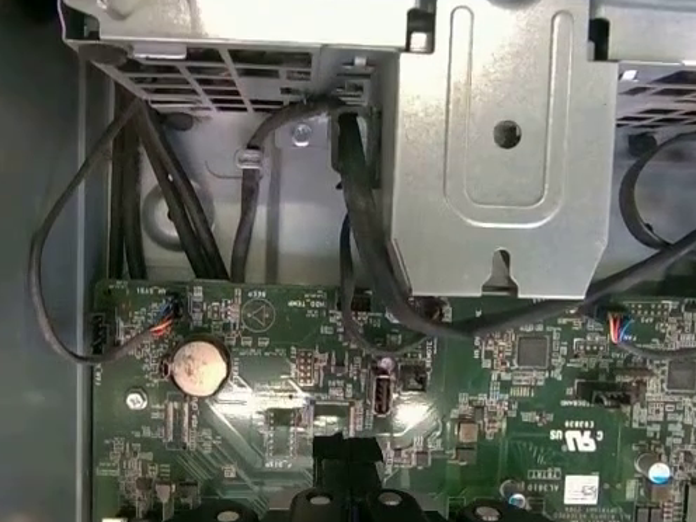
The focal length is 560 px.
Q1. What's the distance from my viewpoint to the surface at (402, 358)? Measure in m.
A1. About 0.211m

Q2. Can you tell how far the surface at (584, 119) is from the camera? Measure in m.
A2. About 0.125m

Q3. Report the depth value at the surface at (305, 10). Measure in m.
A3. About 0.120m

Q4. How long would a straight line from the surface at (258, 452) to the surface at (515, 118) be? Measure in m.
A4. About 0.153m

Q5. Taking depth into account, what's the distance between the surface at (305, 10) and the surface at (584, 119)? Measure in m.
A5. About 0.066m

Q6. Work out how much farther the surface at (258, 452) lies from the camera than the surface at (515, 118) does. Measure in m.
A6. About 0.087m

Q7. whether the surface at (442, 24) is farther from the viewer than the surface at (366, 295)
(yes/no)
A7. No

